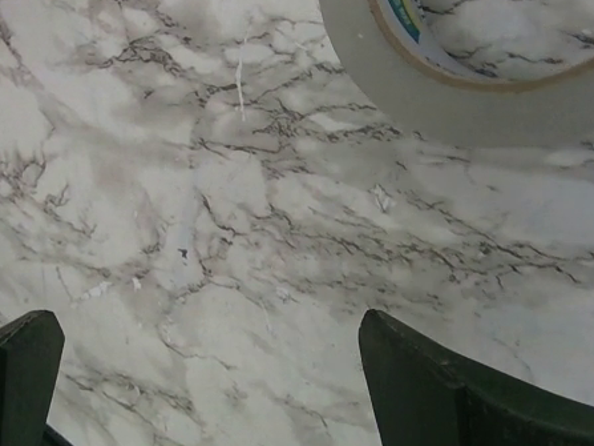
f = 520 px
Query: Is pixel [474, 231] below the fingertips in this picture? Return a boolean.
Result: False
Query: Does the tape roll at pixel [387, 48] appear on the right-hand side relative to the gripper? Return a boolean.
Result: True
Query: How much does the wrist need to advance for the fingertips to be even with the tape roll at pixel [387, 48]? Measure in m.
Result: 0.061
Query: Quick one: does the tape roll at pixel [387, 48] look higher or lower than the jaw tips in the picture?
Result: Higher
